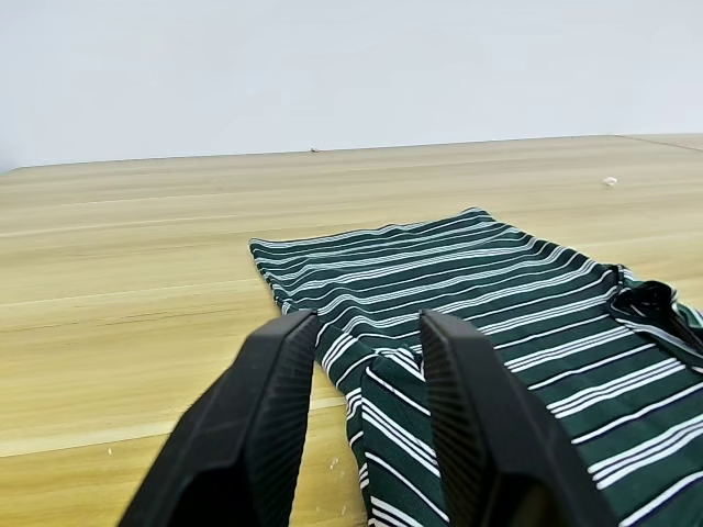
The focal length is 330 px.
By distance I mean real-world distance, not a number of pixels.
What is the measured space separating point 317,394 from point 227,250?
0.217m

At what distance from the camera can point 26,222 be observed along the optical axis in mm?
417

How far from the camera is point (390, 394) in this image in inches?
7.31

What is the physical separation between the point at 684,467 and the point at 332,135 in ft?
2.570

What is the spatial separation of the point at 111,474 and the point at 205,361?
76 millimetres

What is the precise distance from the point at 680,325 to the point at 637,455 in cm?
11.8

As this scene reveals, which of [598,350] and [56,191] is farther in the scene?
[56,191]

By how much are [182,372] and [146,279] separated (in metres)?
0.137

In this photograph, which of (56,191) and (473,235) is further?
(56,191)

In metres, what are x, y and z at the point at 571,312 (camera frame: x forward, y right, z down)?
(0.253, 0.165, 0.020)

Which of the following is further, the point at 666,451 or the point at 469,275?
the point at 469,275

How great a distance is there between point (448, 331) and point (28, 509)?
0.200 metres

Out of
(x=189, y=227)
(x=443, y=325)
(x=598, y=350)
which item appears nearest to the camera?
(x=443, y=325)

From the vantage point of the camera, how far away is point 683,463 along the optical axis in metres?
0.158

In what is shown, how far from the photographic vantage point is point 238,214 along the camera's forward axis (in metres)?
0.441

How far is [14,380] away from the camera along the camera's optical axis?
0.669 feet

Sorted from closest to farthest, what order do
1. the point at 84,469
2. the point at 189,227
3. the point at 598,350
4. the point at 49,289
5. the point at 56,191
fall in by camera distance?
1. the point at 84,469
2. the point at 598,350
3. the point at 49,289
4. the point at 189,227
5. the point at 56,191

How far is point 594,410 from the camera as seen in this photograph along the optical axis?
0.596 ft

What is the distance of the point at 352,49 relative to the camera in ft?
2.226

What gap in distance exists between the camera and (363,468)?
153 millimetres

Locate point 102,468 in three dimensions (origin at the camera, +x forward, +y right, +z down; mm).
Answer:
(160, -122, 88)

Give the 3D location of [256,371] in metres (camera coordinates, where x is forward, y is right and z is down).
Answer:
(0.066, -0.020, 0.017)

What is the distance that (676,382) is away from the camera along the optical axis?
7.67 inches
